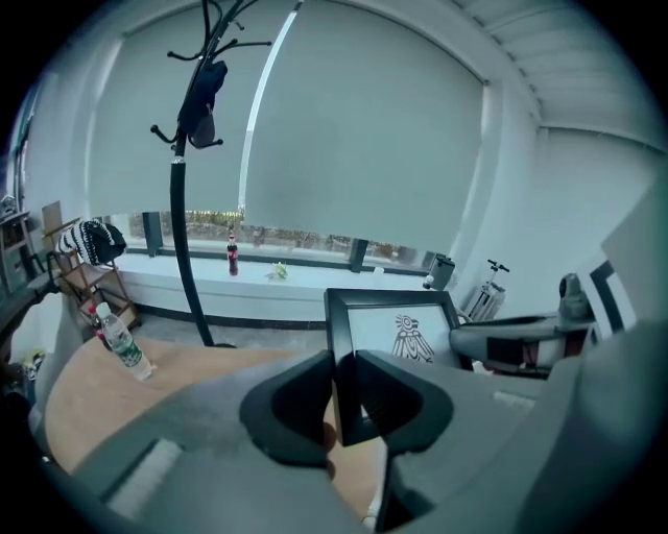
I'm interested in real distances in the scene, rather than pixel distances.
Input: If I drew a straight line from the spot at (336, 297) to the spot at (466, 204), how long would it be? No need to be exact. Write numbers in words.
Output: sixty-three inches
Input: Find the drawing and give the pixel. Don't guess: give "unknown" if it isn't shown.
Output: (412, 337)
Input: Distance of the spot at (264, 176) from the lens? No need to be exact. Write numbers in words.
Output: thirty inches
